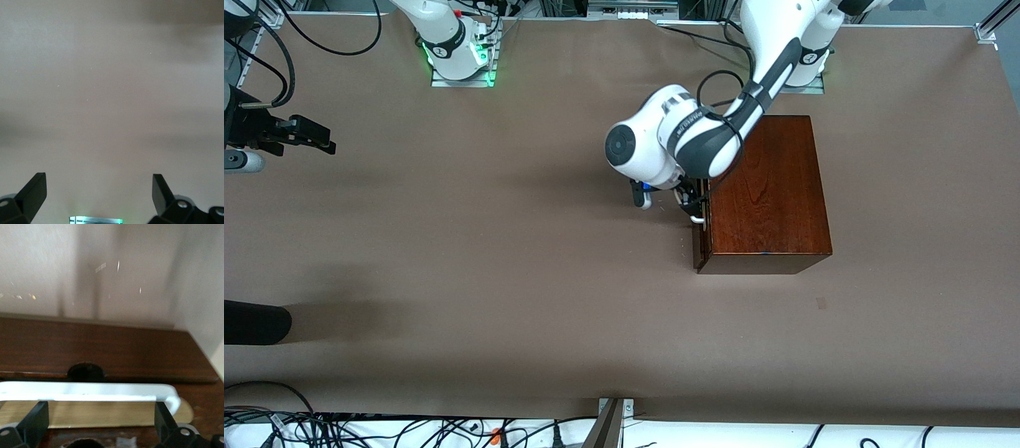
- I need to know: is the white handle @ (x=79, y=393) over 5.9 cm from the camera? Answer yes or no.
- Yes.
- What is the depth value of the spot at (x=59, y=270)? (Unit: cm)
- Estimated at 23.2 cm.
- What's farther from the viewpoint: the spot at (x=207, y=431) or the spot at (x=205, y=288)?
- That would be the spot at (x=205, y=288).
- The spot at (x=78, y=233) to the white handle @ (x=79, y=393), how far? (Unit: cm)
- Straight line: 17.8 cm.
- how far the spot at (x=205, y=288) from the spot at (x=220, y=254)
(Unit: cm)
- That's roughly 4.7 cm.
- is the camera less than 51 cm away from the spot at (x=220, y=254)
Answer yes or no.
- Yes.
- Tell me how far into the scene the spot at (x=216, y=271) sits, measured from the camera. (Unit: cm)
- Maybe 25.1 cm.
- Along the viewing direction, how far away is the spot at (x=101, y=343)? (Unit: cm)
- Approximately 23.8 cm.
